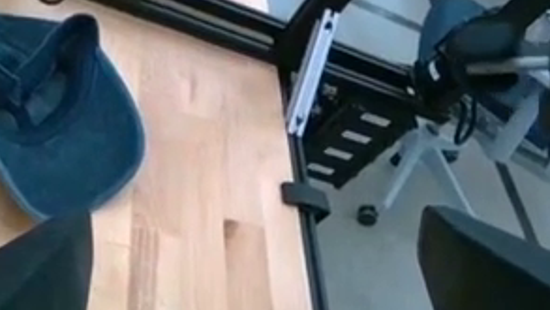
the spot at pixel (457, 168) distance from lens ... 2498 mm
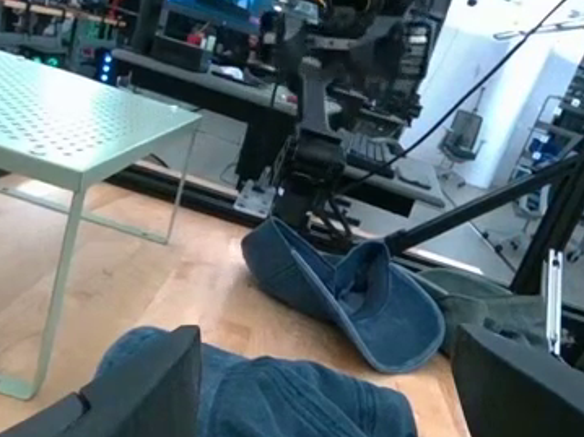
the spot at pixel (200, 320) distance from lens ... 470 mm
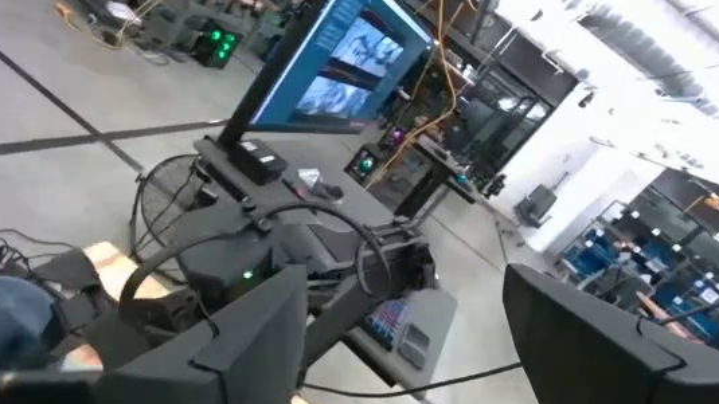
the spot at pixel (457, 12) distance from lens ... 4978 mm
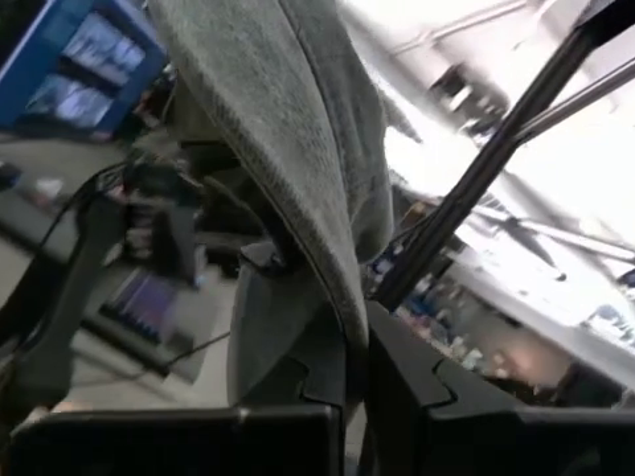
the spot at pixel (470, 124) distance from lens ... 4050 mm
